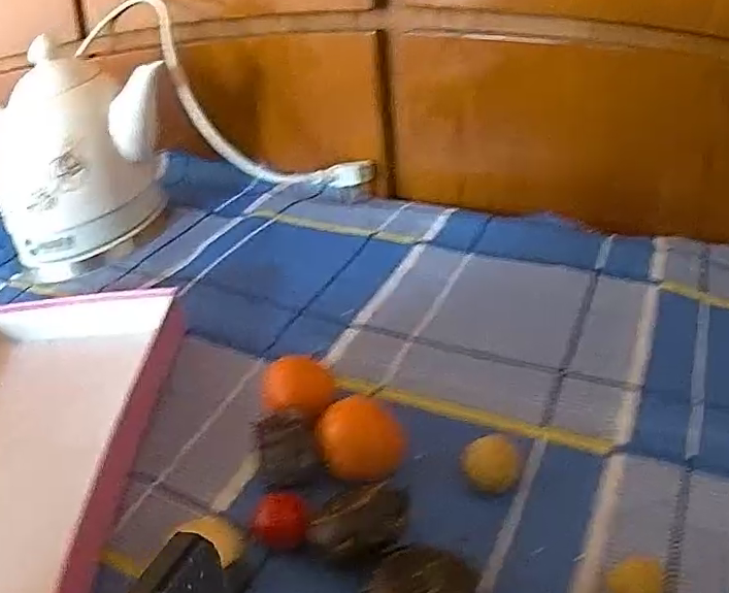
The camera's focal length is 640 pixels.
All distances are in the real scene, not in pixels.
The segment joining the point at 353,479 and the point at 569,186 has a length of 32.5 cm.
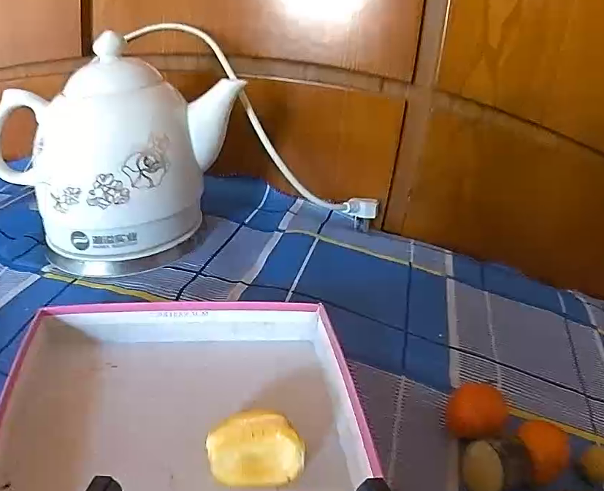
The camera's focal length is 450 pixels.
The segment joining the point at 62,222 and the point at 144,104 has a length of 11.7 cm.
